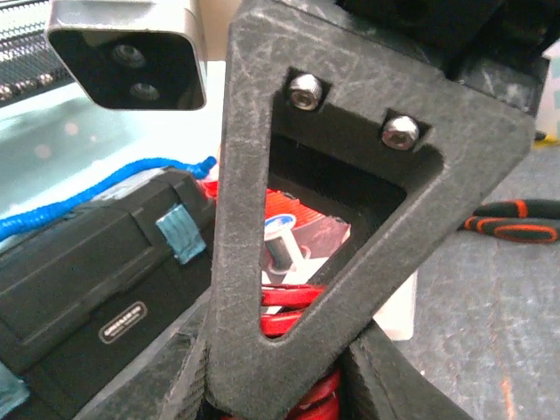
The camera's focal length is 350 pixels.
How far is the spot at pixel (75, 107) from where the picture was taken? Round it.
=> Approximately 23 in.
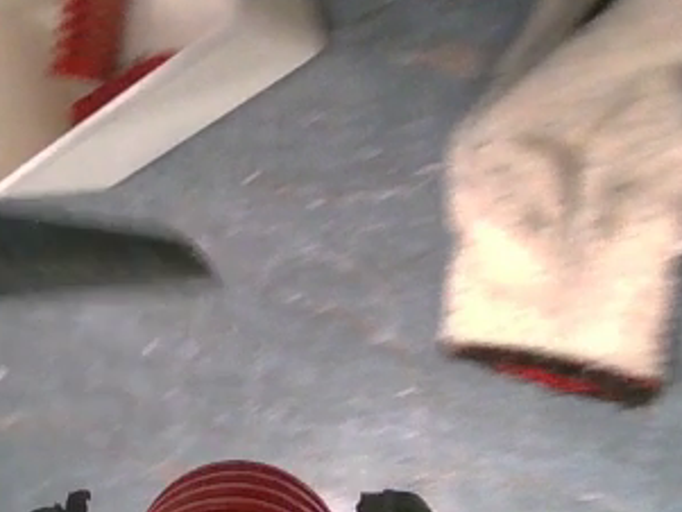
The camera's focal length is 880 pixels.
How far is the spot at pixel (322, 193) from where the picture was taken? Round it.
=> Approximately 13 in.
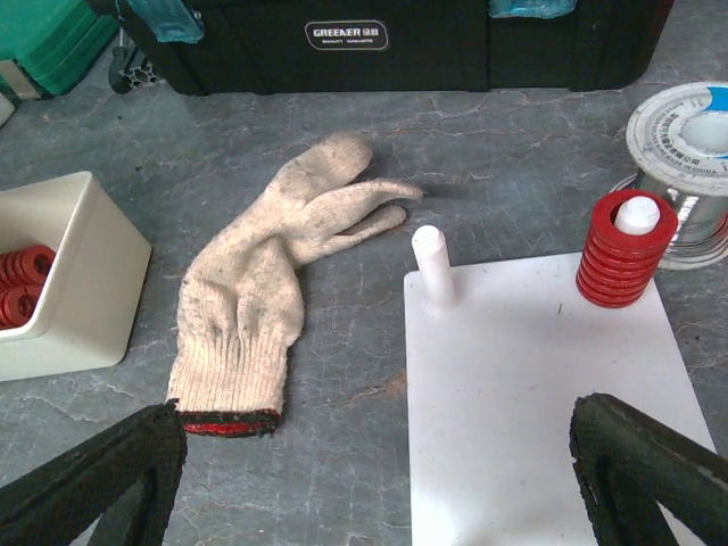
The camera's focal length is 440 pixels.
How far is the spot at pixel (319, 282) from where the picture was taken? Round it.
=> Approximately 11 in.
